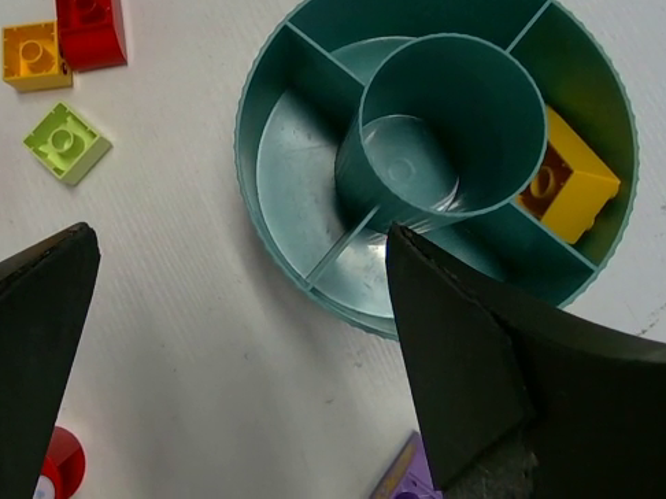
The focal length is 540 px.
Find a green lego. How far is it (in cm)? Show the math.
Pixel: (63, 141)
Opposite edges: (41, 121), (91, 167)
Size in pixels = sqrt((91 - 41)^2 + (167 - 121)^2) = 68 px
Real size: about 3.7 cm
Distance = focal length * real size / size in pixels = 540 * 3.7 / 68 = 29.4 cm
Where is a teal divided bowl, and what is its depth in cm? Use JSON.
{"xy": [398, 93], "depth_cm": 23.6}
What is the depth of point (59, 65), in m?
0.294
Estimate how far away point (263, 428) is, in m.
0.274
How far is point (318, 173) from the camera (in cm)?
27.0
